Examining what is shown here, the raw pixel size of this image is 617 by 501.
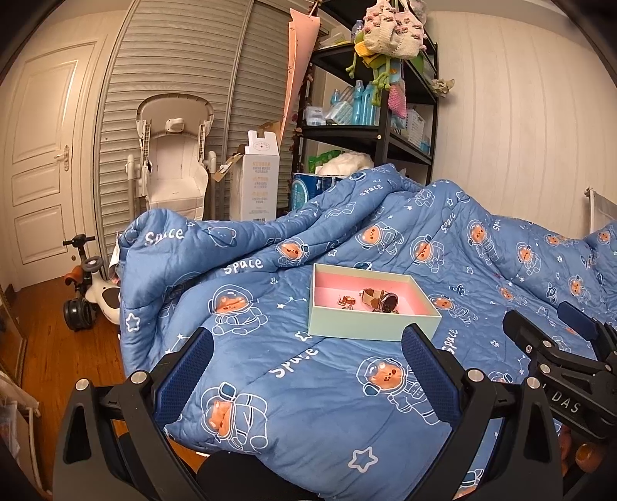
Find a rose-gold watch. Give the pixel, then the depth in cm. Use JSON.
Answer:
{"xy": [382, 300], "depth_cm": 37.8}

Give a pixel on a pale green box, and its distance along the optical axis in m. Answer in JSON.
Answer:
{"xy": [363, 323], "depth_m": 0.311}

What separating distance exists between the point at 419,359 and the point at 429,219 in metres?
0.548

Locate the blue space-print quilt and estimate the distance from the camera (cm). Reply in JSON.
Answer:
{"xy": [309, 385], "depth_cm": 23.0}

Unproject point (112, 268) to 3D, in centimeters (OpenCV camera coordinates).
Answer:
(-37.9, 1.8, 34.2)

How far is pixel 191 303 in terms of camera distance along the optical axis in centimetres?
31.4

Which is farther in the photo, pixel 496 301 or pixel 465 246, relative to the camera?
pixel 465 246

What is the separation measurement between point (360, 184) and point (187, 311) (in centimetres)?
56.5

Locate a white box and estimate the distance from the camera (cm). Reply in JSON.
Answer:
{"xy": [257, 177], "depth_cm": 68.0}

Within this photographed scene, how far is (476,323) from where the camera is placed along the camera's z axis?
36.7cm

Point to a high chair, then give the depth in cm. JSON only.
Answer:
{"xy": [174, 154], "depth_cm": 113.4}

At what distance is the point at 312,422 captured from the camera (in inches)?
7.26

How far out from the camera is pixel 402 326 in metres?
0.313

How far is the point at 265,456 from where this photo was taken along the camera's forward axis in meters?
0.171

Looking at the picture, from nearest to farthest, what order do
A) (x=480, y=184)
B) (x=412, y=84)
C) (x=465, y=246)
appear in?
(x=465, y=246), (x=412, y=84), (x=480, y=184)

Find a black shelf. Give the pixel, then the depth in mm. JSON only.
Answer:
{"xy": [374, 131], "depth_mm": 807}

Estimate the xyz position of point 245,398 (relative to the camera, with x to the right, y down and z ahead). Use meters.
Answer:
(-0.064, 0.143, 0.207)

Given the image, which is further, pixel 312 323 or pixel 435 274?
pixel 435 274

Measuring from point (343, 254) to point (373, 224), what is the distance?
0.366 feet

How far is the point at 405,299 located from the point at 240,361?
1.120ft

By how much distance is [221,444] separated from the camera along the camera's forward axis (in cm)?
18.8

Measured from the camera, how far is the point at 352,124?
909 millimetres

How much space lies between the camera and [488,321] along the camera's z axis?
0.372m
